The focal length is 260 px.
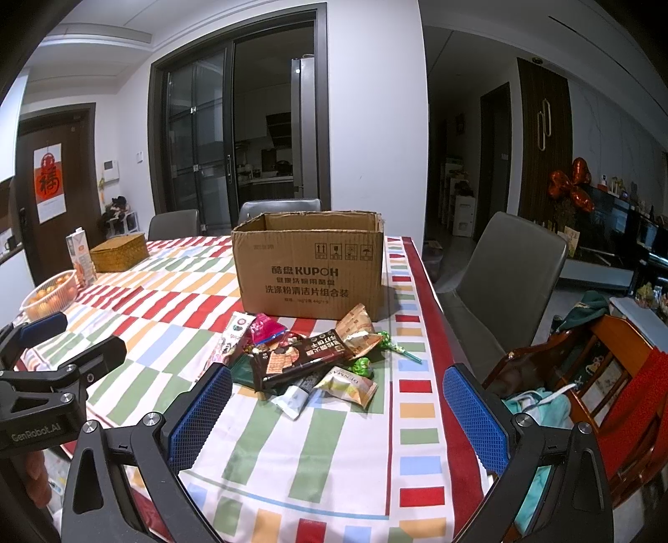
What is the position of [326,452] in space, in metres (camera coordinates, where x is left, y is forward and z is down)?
(0.011, 0.215, 0.162)

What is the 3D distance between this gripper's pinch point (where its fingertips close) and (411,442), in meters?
0.168

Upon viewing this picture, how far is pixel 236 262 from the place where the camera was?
38.9cm

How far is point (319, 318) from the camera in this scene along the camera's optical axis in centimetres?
42.0

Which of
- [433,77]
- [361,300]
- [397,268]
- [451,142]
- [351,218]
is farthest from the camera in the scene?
[451,142]

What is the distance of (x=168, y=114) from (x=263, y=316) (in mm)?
2262

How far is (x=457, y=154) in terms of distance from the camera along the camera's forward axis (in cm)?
342.8

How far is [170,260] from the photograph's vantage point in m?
0.723

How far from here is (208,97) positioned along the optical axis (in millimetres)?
1377

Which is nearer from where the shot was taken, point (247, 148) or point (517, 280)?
point (517, 280)

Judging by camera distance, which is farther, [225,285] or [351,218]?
[225,285]

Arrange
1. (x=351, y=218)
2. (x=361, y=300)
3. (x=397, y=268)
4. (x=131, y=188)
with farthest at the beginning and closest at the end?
1. (x=131, y=188)
2. (x=397, y=268)
3. (x=351, y=218)
4. (x=361, y=300)

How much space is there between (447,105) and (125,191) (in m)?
4.627

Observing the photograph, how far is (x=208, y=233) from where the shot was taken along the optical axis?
1.943 meters

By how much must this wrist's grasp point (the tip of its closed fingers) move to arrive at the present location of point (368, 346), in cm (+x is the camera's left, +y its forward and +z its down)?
(-3.9, 19.5, 3.9)

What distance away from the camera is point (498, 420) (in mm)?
63

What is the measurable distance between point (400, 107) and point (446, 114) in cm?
321.3

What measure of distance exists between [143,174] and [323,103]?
1653mm

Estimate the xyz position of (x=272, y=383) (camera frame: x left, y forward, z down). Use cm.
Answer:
(7.5, 27.4, 10.9)

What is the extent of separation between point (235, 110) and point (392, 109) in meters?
3.201

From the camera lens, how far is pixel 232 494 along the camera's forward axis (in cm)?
16.5

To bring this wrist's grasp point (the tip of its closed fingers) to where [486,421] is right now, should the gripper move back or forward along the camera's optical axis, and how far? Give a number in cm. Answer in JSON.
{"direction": "back", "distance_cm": 6.2}

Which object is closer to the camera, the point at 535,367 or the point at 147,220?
the point at 535,367

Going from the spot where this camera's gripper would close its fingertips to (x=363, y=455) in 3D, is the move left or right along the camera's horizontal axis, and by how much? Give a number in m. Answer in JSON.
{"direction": "right", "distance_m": 0.024}

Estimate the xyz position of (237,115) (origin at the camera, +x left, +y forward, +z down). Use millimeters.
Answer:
(1565, 3143, -2691)

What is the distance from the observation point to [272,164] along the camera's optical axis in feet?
12.106

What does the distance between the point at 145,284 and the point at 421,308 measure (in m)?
0.686
